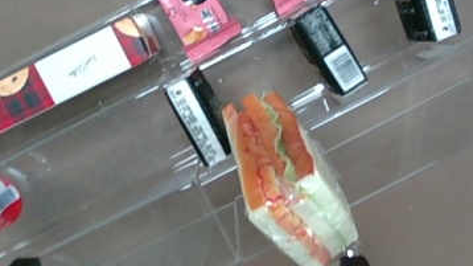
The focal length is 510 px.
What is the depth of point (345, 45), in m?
0.402
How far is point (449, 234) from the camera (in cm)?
56.2
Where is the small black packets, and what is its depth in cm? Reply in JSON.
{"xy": [328, 49], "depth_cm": 40.1}
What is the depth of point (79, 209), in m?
0.559
